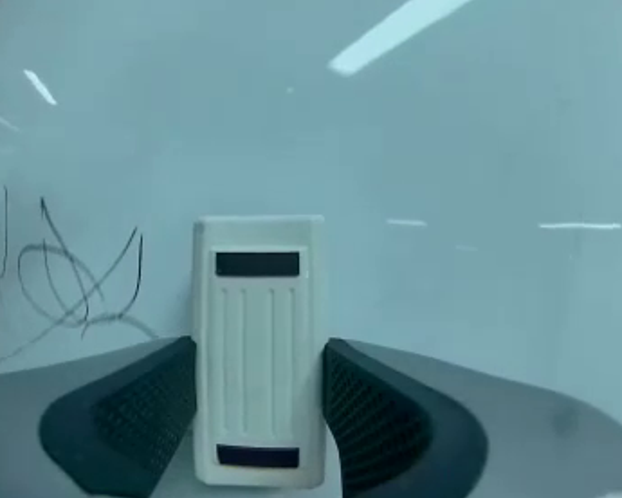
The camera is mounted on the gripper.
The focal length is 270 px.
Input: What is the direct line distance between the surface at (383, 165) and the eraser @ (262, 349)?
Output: 4.0 inches
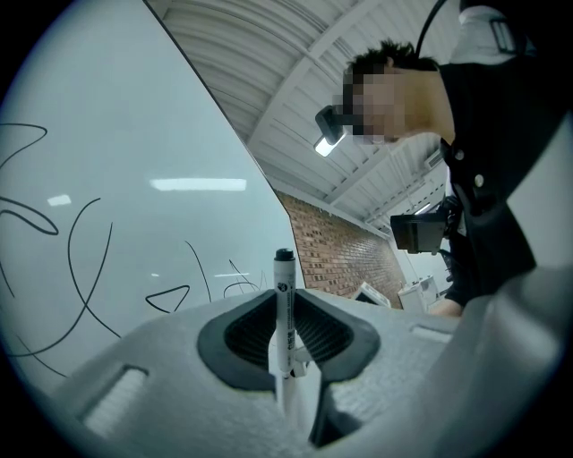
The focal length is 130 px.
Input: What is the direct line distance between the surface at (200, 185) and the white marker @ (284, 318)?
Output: 8.0 inches
